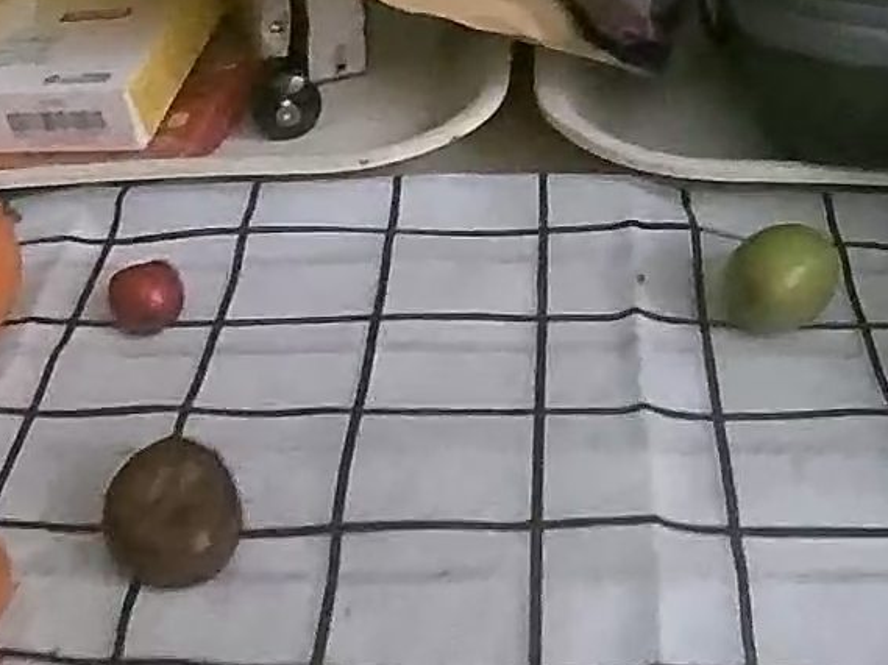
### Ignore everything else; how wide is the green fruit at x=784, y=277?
roughly 0.031m

